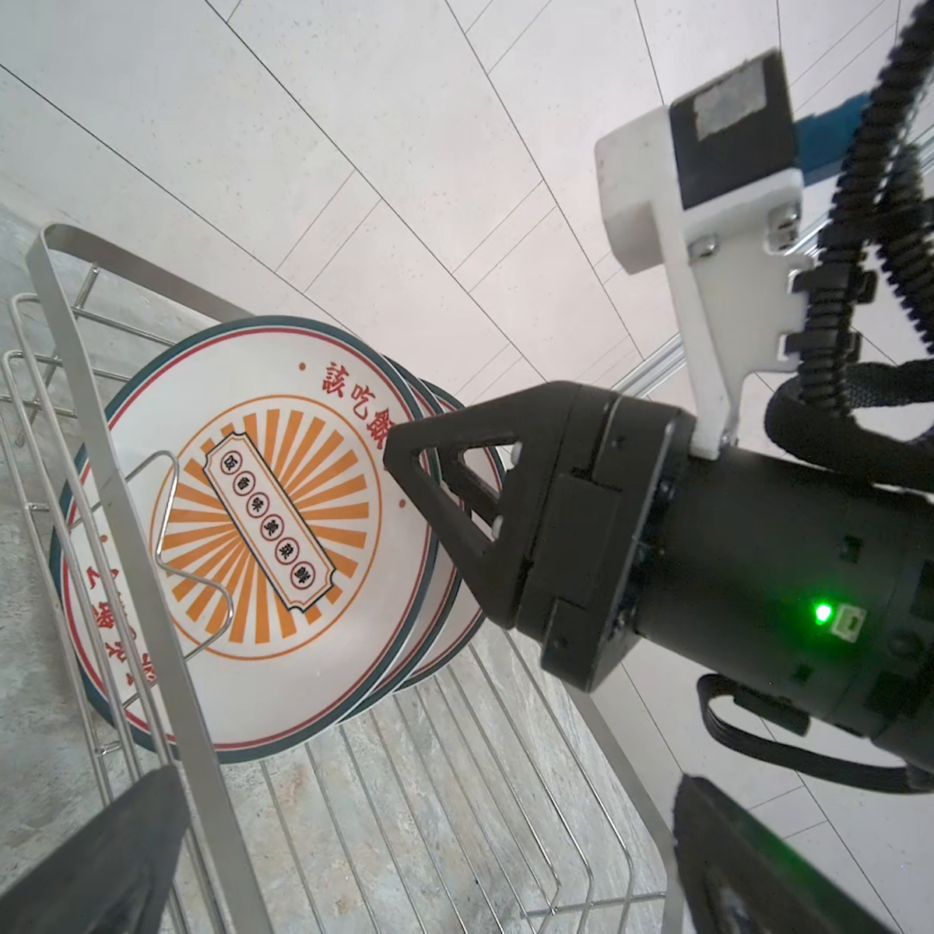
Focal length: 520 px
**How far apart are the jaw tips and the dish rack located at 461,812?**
334 mm.

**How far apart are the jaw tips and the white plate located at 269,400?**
194 mm.

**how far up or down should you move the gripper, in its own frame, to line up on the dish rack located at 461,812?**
277 mm down.

